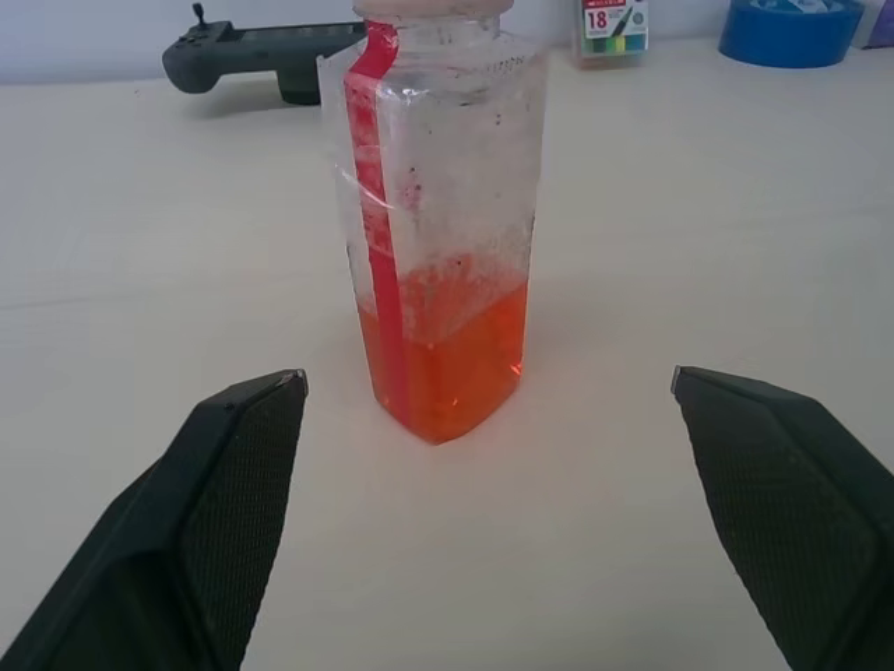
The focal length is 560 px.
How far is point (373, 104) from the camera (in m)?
0.133
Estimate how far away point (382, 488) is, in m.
0.193
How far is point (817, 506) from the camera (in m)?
0.065
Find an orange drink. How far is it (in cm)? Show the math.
Location: (447, 350)
Edge pixels: (342, 221), (534, 221)
Size in pixels = 534 − 342 = 192 px
Physical size ≈ 6.1 cm
Distance from the camera = focal length × physical size ÷ size in pixels = 560 × 6.1 ÷ 192 = 17.8 cm
